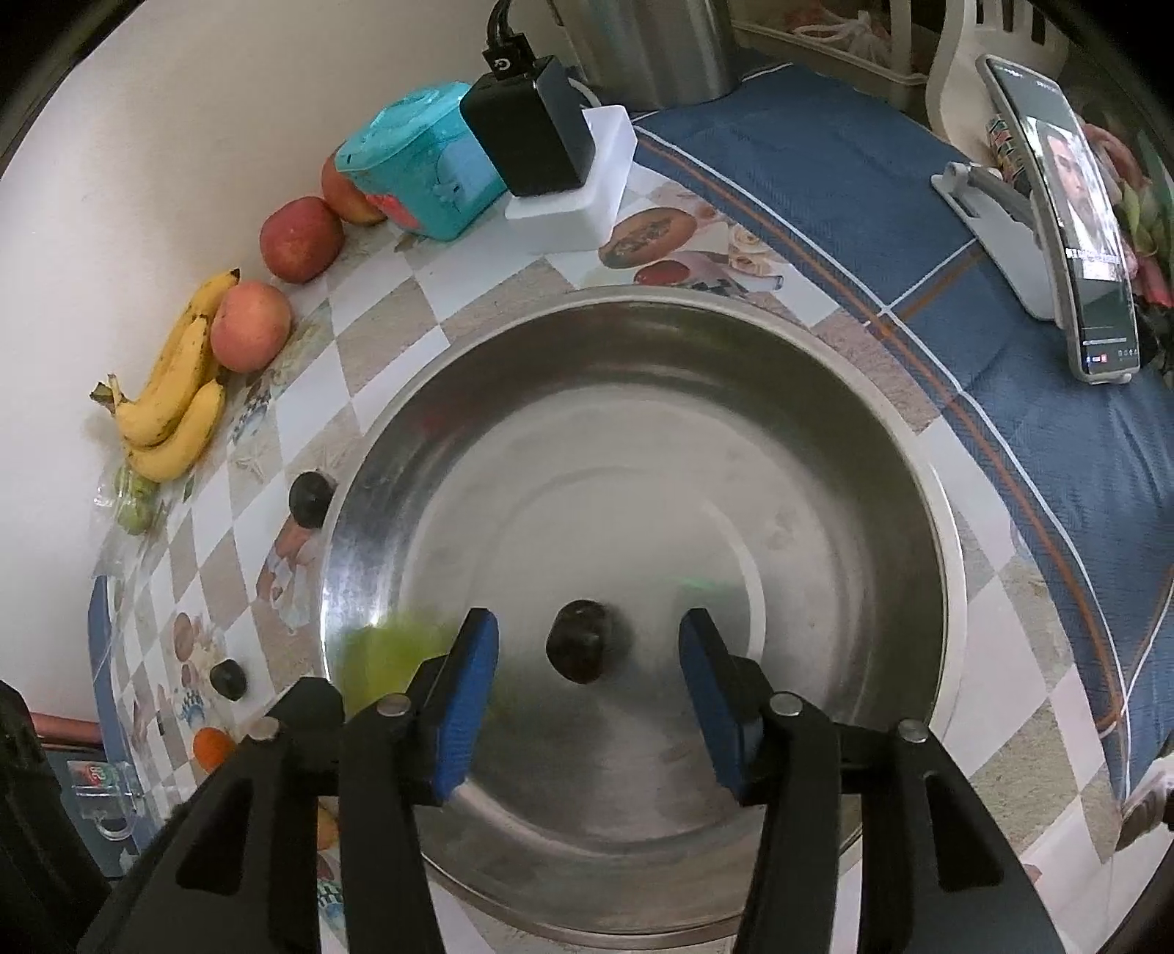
**how far between the steel basin near (865,456) and the dark fruit near (580,650)
Answer in cm. Answer in JSON.**
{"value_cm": 11.0}

**For my lab report, what is the width of the dark fruit near (580,650), in cm? Answer in JSON.**
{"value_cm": 1.9}

**Next: overall length of the dark fruit near (580,650). Answer in cm. Answer in JSON.**
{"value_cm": 2.8}

**At what distance from the camera does the dark fruit near (580,650) appear, in cm? Answer in JSON.**
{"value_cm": 14.0}

